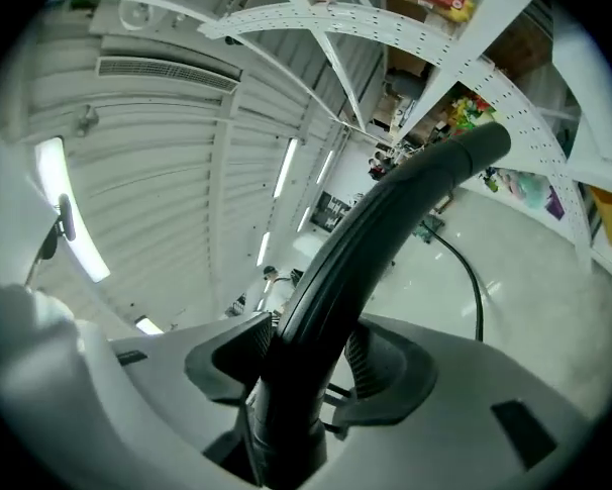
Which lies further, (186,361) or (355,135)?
(355,135)

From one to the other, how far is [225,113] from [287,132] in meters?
1.64

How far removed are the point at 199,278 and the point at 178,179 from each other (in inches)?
82.73

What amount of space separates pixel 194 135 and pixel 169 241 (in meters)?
1.47

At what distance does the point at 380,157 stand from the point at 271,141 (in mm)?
2511

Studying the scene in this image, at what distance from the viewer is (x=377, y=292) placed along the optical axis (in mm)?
2311

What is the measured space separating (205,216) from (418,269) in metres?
3.13

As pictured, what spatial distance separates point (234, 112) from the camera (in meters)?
1.31

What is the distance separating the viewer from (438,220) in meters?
1.52

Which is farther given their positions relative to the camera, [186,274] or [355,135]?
[355,135]

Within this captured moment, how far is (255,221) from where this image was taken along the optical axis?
3.68 m

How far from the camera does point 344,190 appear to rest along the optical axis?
5.61m

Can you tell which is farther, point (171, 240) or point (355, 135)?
point (355, 135)

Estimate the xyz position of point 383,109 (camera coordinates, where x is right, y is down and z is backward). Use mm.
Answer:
(1364, -2375, -1960)

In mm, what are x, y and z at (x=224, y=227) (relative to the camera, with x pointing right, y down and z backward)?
(-1587, -326, -2776)

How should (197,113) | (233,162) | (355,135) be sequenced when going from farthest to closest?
(355,135) > (233,162) > (197,113)

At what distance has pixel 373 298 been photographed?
2.33 metres

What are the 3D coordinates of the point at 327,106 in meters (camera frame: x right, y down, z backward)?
(0.241, -1.545, -1.336)

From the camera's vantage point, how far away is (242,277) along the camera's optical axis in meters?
4.70

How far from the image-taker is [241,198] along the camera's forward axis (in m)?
2.76

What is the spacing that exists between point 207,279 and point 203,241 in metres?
1.11

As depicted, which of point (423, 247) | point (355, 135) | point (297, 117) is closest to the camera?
point (423, 247)

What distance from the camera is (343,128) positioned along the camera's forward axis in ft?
15.39
